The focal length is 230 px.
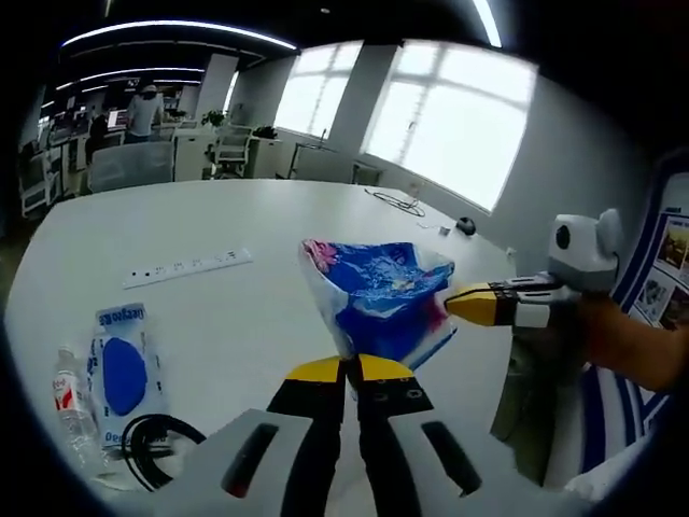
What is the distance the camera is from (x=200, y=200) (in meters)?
0.610

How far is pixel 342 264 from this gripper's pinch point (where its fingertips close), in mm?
49

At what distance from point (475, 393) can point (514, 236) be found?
1.944 metres

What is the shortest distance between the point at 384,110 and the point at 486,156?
53.74 inches

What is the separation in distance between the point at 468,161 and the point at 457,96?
0.759m

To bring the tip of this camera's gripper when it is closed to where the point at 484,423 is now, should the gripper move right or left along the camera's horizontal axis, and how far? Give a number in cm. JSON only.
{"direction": "right", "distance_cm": 23.1}

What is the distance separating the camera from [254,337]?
0.993ft

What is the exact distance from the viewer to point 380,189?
1.634m

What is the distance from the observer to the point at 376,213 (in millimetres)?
1040

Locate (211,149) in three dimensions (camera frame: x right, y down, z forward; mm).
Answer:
(-1931, -1481, 2460)

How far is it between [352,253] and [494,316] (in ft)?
0.393

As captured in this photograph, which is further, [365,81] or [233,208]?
[365,81]

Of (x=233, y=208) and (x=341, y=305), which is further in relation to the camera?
(x=233, y=208)

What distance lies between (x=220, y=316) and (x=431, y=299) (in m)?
0.314

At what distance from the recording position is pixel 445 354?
0.390 meters

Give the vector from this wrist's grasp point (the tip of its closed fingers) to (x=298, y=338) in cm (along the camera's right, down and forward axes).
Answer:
(-7.8, 7.8, 20.7)

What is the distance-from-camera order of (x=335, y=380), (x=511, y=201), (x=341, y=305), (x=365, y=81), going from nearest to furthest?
(x=335, y=380) < (x=341, y=305) < (x=511, y=201) < (x=365, y=81)

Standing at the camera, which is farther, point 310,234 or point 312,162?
point 312,162

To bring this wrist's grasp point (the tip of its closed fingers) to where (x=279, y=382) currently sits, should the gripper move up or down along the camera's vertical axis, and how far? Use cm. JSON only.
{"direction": "down", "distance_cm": 11.7}

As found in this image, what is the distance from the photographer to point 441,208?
2.146 m

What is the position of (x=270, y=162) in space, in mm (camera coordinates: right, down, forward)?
(-1194, -1401, 3037)

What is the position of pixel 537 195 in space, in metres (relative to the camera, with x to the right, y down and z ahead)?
(1.683, -0.545, 1.471)

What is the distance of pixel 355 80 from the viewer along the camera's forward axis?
243.4cm

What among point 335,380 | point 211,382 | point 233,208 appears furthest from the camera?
point 233,208

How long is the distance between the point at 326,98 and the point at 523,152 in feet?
9.464

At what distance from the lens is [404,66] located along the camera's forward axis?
2017mm

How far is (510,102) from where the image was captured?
141.3 cm
